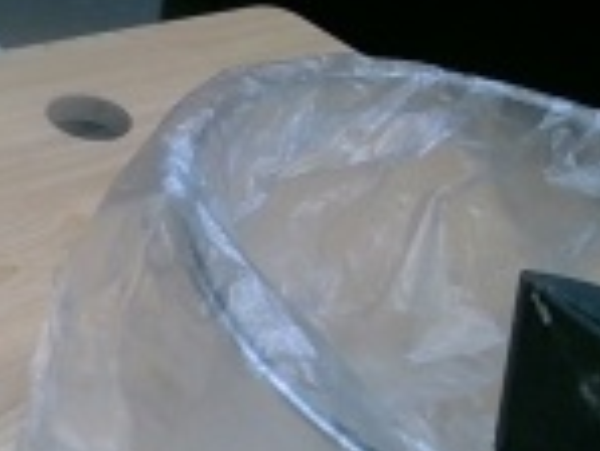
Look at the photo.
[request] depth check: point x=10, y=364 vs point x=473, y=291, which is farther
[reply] point x=10, y=364
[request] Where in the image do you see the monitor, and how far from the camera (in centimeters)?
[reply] monitor not visible
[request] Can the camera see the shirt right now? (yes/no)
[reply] no
